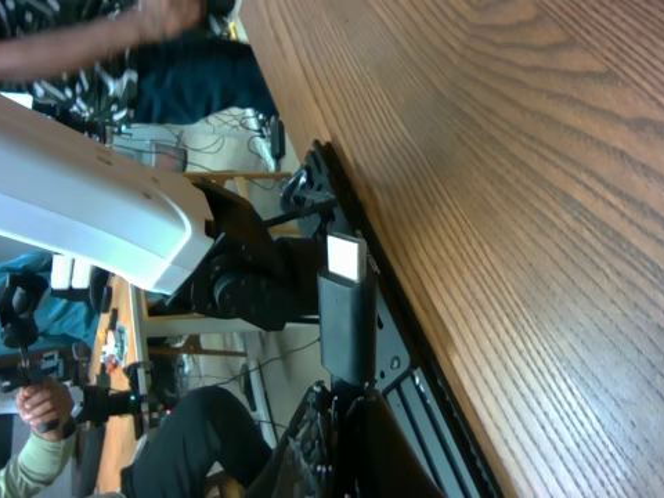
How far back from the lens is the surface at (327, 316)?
Roughly 9.1cm.
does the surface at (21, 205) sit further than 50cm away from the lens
nope
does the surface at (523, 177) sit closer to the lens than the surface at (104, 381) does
yep
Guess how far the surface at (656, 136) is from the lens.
The depth is 20.7cm.
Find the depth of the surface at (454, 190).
I'd estimate 31.7cm.
